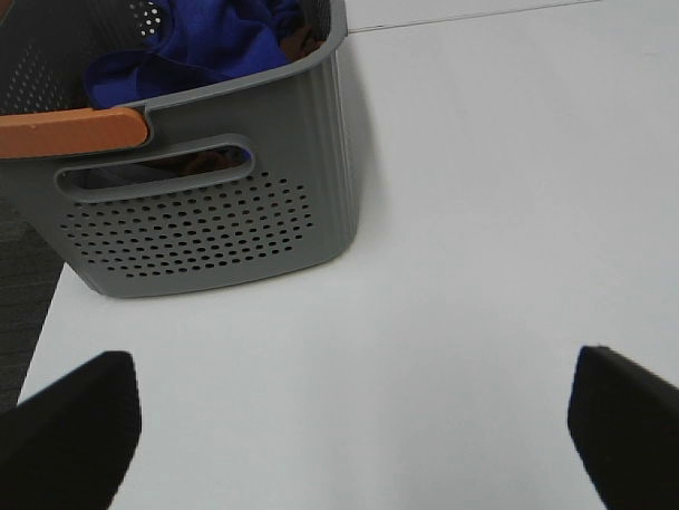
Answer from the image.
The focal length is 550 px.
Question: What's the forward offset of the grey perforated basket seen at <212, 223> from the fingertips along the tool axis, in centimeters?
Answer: 26.7 cm.

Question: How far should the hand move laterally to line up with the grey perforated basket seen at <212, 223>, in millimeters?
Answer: Left 96 mm.

